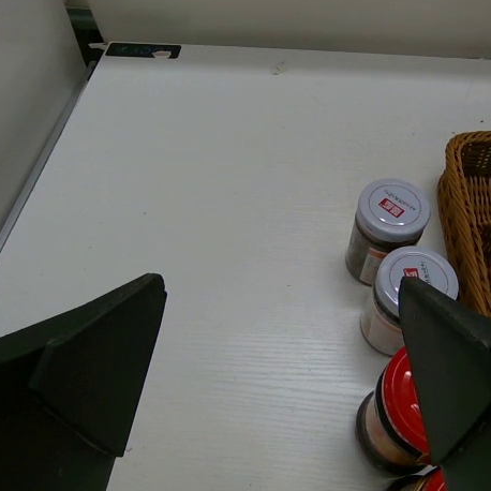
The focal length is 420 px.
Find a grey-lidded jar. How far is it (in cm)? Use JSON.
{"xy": [393, 211], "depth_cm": 35.4}
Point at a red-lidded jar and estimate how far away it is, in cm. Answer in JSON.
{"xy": [391, 436], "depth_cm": 24.5}
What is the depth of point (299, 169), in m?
0.51
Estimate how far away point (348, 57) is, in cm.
63.5
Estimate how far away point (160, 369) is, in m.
0.37
